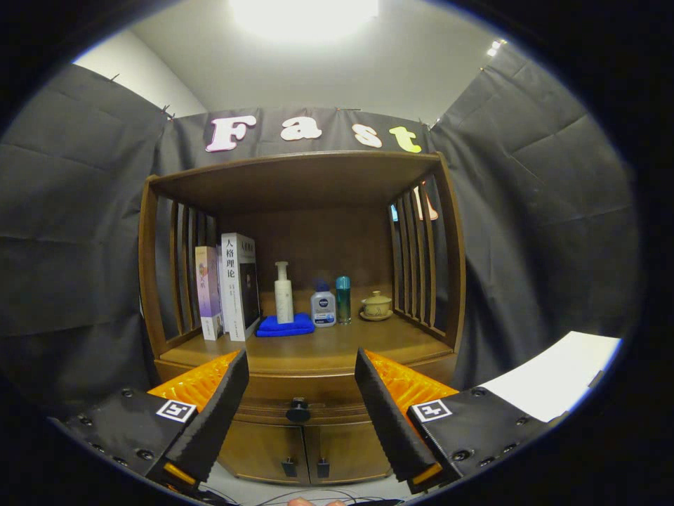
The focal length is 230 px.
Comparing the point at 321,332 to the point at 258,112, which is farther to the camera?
the point at 258,112

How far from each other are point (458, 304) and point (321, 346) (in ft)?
0.877

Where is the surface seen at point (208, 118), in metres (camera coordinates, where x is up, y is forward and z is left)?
(1.028, 1.071, 0.783)

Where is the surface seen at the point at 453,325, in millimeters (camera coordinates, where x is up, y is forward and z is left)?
(-136, 340, -204)

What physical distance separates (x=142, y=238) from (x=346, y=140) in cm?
126.4

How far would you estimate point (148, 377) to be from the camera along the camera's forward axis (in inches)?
22.49

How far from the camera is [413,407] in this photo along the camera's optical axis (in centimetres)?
6.7

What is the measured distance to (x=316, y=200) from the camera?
0.582 metres

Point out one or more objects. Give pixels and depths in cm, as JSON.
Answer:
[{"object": "lidded cup", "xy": [376, 306], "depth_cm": 56.3}, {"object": "cabinet", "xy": [301, 421], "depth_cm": 26.7}, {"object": "blue cloth", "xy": [276, 329], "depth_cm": 47.4}, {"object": "pump bottle", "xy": [283, 294], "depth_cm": 54.2}, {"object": "countertop", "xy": [342, 348], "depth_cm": 40.0}]

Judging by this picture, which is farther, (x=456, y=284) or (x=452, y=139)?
(x=452, y=139)

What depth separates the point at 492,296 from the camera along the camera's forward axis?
0.846 m

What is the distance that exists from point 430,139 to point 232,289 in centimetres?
177.2

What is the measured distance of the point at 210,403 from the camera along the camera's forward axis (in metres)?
0.065

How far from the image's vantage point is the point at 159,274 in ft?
2.355

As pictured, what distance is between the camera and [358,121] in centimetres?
132.5

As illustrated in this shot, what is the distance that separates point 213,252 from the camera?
17.81 inches

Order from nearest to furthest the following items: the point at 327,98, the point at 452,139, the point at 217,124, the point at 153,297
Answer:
the point at 153,297 → the point at 217,124 → the point at 452,139 → the point at 327,98

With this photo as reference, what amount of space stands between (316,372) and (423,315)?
0.282 metres
